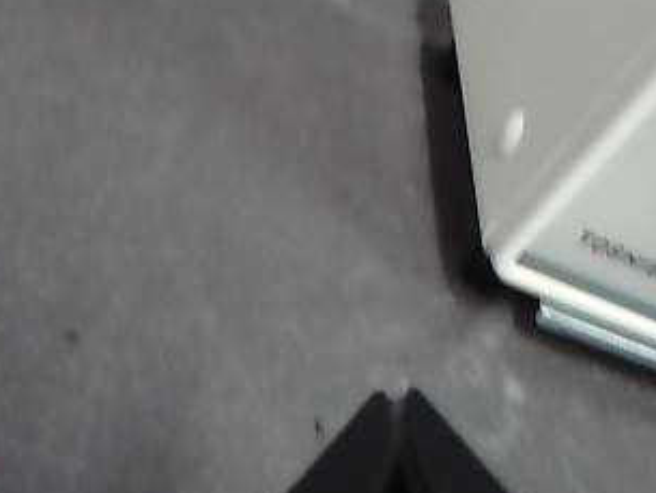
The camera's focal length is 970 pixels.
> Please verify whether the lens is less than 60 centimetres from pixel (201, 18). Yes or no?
yes
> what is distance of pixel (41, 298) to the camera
Its depth is about 27.2 centimetres.
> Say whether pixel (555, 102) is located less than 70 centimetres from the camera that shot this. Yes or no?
yes
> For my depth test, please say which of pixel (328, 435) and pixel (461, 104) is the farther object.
Pixel (461, 104), by depth.
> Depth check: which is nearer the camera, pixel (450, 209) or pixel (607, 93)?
The closer one is pixel (607, 93).
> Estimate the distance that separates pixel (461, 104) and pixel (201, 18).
Looks like 13.5 centimetres.
